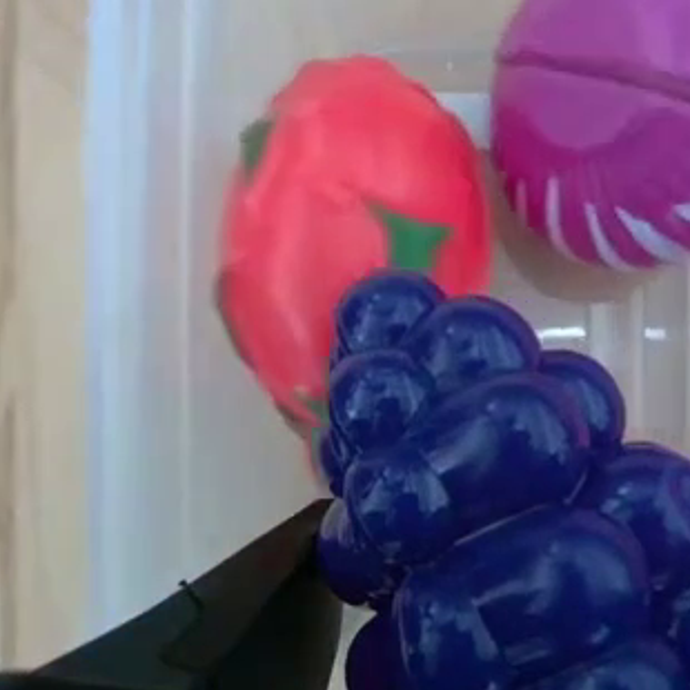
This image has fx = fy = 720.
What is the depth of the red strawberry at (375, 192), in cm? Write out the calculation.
Real size ≈ 4.9 cm
Edges: (225, 314), (459, 125)
Size in pixels = √((459 − 225)² + (314 − 125)²) = 301 px
Distance from the camera = focal length × real size / size in pixels = 720 × 4.9 / 301 = 11.7 cm
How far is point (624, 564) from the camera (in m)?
0.069
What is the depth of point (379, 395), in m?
0.076
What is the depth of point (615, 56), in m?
0.108
